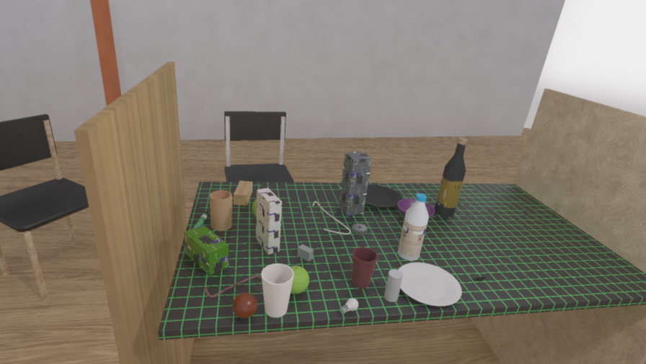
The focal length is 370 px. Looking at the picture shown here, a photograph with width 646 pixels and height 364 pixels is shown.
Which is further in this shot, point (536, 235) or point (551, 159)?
point (551, 159)

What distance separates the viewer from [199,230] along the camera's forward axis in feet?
3.445

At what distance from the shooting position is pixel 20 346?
1.702 m

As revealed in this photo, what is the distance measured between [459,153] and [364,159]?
35.3 centimetres

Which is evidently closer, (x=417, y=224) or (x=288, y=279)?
(x=288, y=279)

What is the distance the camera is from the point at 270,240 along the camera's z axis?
3.556 feet

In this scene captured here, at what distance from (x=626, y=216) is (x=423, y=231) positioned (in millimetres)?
744

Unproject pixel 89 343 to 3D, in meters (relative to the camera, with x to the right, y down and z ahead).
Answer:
(-1.100, 0.760, 1.749)

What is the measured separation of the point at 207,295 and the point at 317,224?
1.525 feet

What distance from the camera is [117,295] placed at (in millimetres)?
749

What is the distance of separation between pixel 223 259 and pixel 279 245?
0.175 metres

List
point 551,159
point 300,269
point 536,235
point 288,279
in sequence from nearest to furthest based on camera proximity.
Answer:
point 288,279
point 300,269
point 536,235
point 551,159

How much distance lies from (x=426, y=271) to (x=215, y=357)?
1185 millimetres

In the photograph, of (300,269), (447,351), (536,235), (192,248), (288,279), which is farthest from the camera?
(447,351)

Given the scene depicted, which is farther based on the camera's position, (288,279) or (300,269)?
(300,269)

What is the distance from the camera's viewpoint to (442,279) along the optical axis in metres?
1.056

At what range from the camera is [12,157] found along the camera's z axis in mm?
1984

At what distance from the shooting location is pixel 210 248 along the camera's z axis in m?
0.979

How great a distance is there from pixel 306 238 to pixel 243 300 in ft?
1.251

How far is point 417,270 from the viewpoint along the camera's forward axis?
1082 mm

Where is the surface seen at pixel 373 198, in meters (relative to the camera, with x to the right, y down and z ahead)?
(0.201, 0.068, 1.490)

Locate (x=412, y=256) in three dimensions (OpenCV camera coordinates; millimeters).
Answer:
(272, 226, 1133)

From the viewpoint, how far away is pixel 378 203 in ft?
4.788
